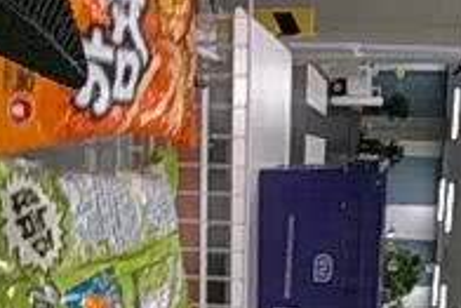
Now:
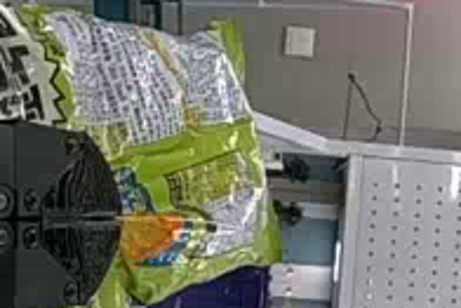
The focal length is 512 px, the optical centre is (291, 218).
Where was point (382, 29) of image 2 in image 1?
out of view
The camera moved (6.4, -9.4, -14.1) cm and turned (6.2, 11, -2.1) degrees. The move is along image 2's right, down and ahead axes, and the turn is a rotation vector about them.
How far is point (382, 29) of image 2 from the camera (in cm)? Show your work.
Match in image 1: out of view, so can't triangulate
Estimated depth ≈ 221.7 cm
